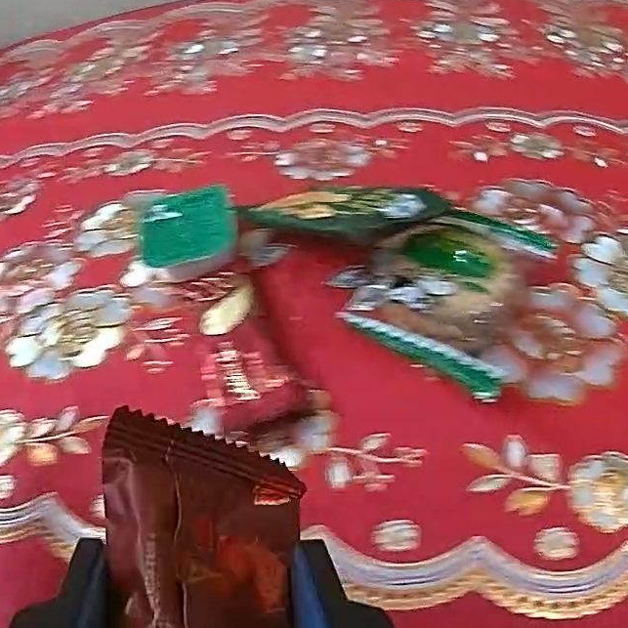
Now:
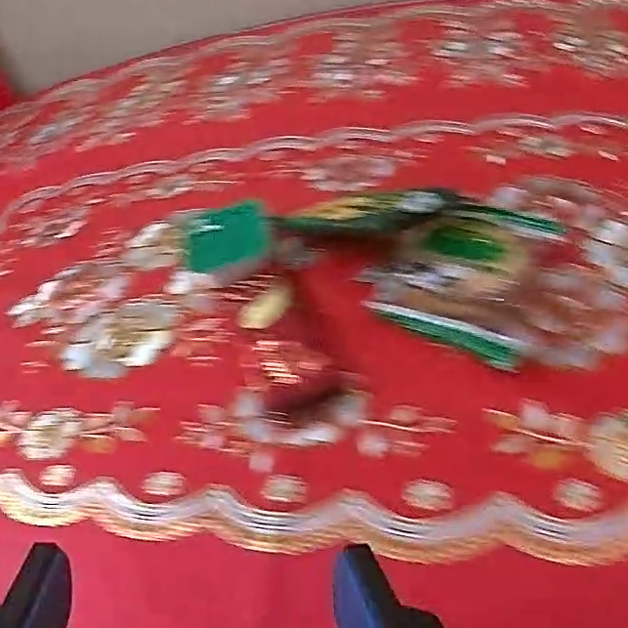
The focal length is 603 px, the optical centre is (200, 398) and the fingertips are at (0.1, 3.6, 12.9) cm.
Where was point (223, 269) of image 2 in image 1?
[183, 263]
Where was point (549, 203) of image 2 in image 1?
[535, 210]
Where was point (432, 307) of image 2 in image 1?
[409, 323]
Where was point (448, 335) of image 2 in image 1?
[426, 356]
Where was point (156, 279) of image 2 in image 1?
[109, 268]
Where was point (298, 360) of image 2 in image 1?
[261, 373]
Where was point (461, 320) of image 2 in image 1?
[439, 341]
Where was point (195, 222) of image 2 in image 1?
[154, 206]
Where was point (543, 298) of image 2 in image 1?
[528, 320]
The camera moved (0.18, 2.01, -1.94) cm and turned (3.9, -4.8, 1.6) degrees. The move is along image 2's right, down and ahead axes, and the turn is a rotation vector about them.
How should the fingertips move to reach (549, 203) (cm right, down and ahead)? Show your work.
Match in image 1: (535, 210)
Lens distortion: too large to triangulate
Depth ~ 24.8 cm
Right of the camera ~ 17.1 cm
Down from the camera ~ -9.5 cm
From the fingertips = (right, down, depth) - fingertips = (17.1, -9.5, 24.8) - (0.1, 3.6, 12.9) = (17.0, -13.1, 11.9) cm
Between the fingers? no
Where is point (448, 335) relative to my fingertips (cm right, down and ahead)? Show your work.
Match in image 1: (426, 356)
Lens distortion: noticeable, but triangulation still works here
With the camera's turn undone = (426, 356) rotated by (-3.9, 4.8, -1.6) degrees = (484, 389)
Disparity in y = 389 - 335 = 54 px
Pixels from centre = 389 - 398 = -9 px
Depth = (focal length * move down - pixels from centre * move ahead) / disparity = (603 * 2.01 - (-9) * (-1.94)) / 54 = (1212.03 - 17.46) / 54 = 1194.57 / 54 = 22.1 cm
Right of the camera ~ 9.7 cm
Down from the camera ~ -2.5 cm
From the fingertips = (right, down, depth) - fingertips = (9.7, -2.5, 22.1) - (0.1, 3.6, 12.9) = (9.6, -6.1, 9.2) cm
Between the fingers? no
